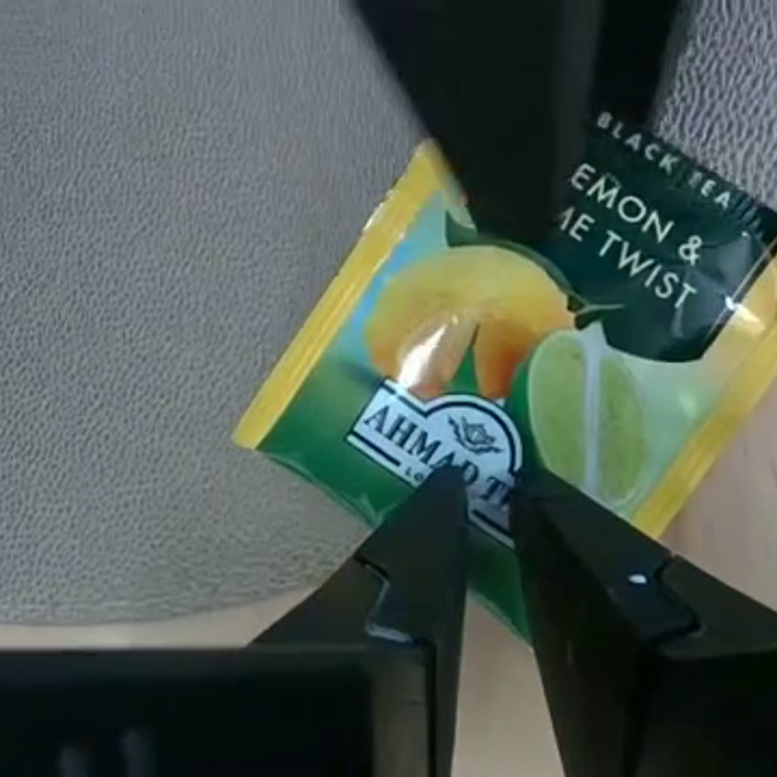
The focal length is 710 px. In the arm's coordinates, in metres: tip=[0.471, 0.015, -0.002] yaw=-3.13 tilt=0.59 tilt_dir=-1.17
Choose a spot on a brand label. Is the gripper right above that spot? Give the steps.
Brand label: at (443, 441)
Where the gripper would land: (507, 505)
Error right in the picture ≈ -0.008 m
Error up in the picture ≈ 0.009 m
Picture right, in the arm's axes = (cos(yaw), sin(yaw)) = (cos(-3.13), sin(-3.13)) = (-1.000, -0.012)
Picture up, in the arm's axes = (-sin(yaw), cos(yaw)) = (0.012, -1.000)
Move = error right × picture right + error up × picture up = -0.008 × (-1.000, -0.012) + 0.009 × (0.012, -1.000) = (0.008, -0.009) m
New position = tip + move = (0.471, 0.015) + (0.008, -0.009) = (0.479, 0.006) m
Length of the move = √(0.008² + (-0.009)²) = 0.012 m
Lined up (within 0.02 m)? 0.012 < 0.02, so yes
